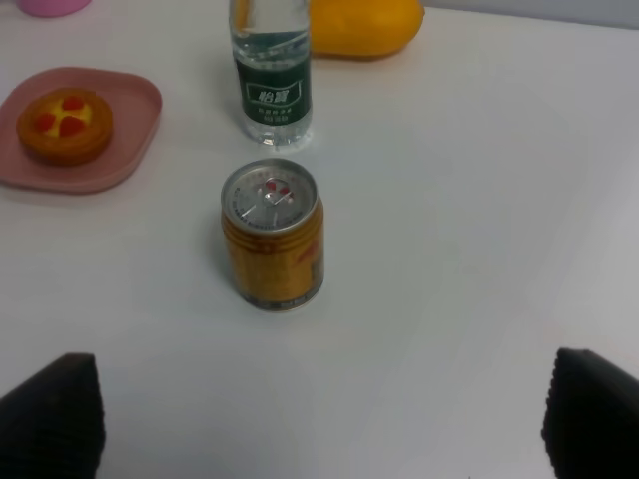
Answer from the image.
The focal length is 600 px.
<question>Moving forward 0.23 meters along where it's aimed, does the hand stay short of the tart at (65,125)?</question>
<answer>yes</answer>
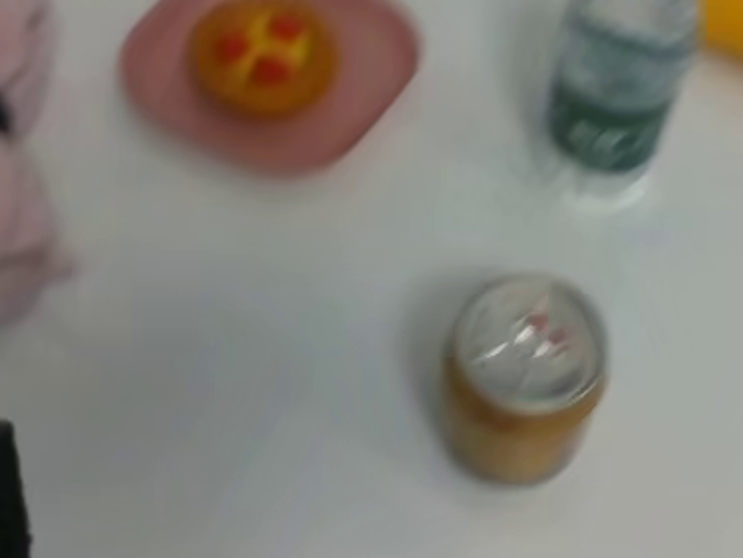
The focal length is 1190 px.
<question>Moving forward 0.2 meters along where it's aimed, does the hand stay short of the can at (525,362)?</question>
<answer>yes</answer>
